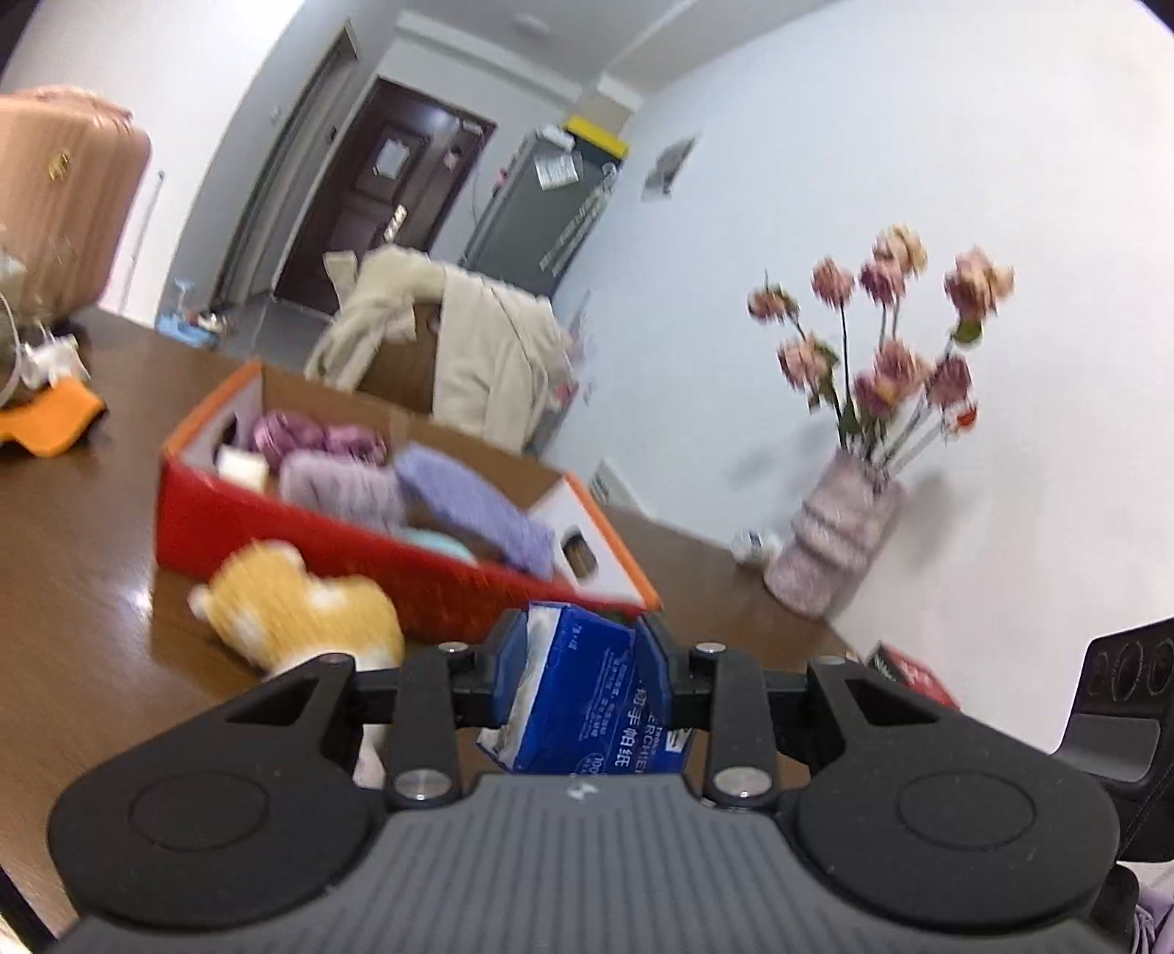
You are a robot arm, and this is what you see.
Say someone nudges the cardboard box at (x=205, y=518) straight away from the middle of the picture. Would it slide right or left? -> left
With a horizontal ruler's zero at the left edge of the photo, which has the smaller reading, the yellow-and-white plush toy at (x=263, y=604) or the blue tissue pack at (x=580, y=717)? -> the yellow-and-white plush toy
The yellow-and-white plush toy at (x=263, y=604) sits toward which compass direction, east or west, if this photo was taken with the camera level and looking north? -> west
